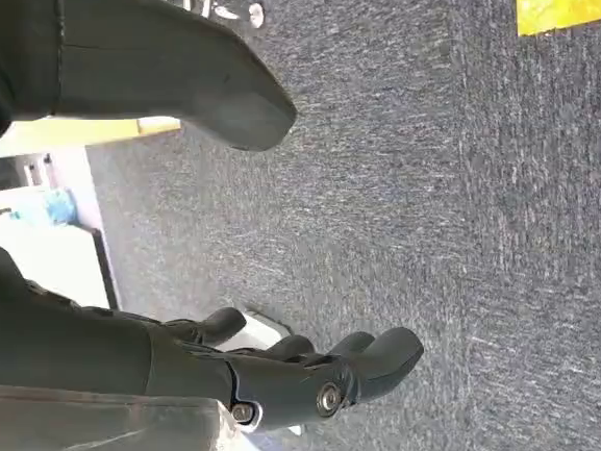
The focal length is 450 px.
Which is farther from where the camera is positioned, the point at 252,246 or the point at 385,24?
the point at 252,246

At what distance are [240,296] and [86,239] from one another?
78.13 inches

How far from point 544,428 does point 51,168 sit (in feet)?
11.64

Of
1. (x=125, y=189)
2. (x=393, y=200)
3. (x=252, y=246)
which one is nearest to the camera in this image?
(x=393, y=200)

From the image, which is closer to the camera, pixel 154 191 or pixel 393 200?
pixel 393 200

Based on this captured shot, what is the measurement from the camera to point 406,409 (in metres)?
0.86

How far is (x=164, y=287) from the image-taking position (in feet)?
5.62

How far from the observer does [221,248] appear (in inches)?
49.52

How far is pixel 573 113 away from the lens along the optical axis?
51.1 centimetres

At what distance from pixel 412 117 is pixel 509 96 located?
0.15 metres

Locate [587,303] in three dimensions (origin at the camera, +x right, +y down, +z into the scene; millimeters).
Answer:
(349, 95, 551)

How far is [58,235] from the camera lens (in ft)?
9.68

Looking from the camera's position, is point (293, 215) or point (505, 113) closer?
point (505, 113)

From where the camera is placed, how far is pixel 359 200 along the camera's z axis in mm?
808

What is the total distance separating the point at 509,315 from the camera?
0.64 meters

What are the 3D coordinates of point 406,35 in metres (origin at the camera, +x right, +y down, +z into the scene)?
(0.153, -0.274, 0.650)

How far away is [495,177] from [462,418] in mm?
415

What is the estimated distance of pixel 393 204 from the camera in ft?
2.47

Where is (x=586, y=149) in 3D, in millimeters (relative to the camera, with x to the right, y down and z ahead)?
(322, -86, 509)

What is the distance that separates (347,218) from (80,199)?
2.58 m

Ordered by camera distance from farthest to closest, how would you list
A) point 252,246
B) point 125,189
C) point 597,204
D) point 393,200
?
1. point 125,189
2. point 252,246
3. point 393,200
4. point 597,204

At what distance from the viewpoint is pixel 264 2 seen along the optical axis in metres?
0.85

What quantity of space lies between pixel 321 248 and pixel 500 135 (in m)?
0.44
